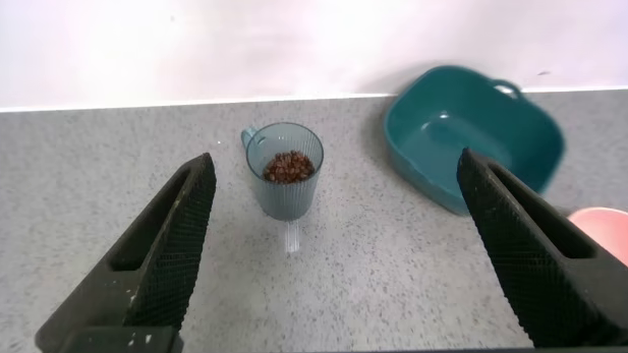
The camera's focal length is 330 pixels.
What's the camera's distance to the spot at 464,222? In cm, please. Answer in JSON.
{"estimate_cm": 44.6}
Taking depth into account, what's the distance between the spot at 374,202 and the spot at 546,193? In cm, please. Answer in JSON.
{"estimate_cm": 25.5}
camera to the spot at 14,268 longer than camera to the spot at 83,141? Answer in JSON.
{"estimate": false}
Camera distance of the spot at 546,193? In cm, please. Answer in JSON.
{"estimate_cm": 47.6}
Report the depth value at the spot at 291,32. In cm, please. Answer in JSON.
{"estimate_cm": 45.1}
